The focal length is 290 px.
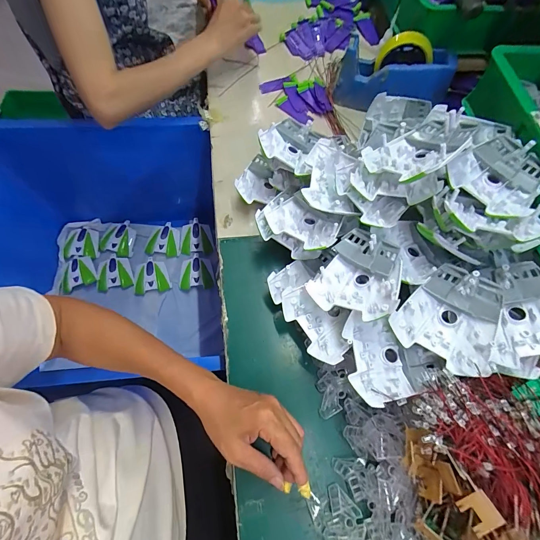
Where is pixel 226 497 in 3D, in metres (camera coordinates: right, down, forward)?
(-0.073, 0.381, 0.493)

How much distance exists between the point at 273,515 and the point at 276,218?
13.67 inches

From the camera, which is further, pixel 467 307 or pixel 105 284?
pixel 105 284

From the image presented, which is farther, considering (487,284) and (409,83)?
(409,83)

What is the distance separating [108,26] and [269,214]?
1.638ft

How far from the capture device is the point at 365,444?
0.332 metres

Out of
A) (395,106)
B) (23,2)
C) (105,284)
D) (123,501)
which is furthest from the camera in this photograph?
(105,284)

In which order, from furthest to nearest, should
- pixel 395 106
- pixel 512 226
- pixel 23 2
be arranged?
pixel 23 2
pixel 395 106
pixel 512 226

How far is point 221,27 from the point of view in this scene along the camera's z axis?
513 millimetres

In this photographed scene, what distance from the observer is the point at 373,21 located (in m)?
0.663

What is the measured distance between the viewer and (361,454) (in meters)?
0.337

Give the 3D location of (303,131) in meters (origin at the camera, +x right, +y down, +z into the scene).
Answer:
(0.051, -0.215, 0.455)

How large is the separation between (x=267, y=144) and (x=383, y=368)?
0.325 m

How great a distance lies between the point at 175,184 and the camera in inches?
26.82

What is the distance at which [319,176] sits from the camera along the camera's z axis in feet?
1.282

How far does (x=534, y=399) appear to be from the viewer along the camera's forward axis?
0.312 m

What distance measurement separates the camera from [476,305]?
326mm

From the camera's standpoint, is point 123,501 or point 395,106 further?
point 395,106

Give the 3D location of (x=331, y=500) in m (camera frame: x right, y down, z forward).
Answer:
(0.068, 0.252, 0.322)

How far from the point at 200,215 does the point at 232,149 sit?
301mm

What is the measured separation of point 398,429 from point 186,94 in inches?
31.63

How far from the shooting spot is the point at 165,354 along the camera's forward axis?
0.349 meters

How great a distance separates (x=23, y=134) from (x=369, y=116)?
64.5cm
